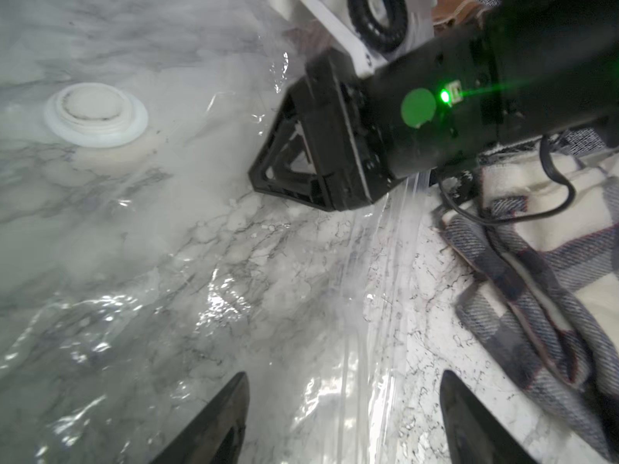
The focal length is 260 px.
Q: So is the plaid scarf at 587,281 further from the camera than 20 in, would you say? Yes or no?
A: no
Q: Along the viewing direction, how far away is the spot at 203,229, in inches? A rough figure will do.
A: 7 in
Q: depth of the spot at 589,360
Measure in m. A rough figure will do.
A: 0.17 m
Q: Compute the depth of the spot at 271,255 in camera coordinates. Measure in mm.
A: 188 mm
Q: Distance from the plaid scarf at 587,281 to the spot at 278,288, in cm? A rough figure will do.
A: 26 cm
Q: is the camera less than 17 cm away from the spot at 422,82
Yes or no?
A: yes
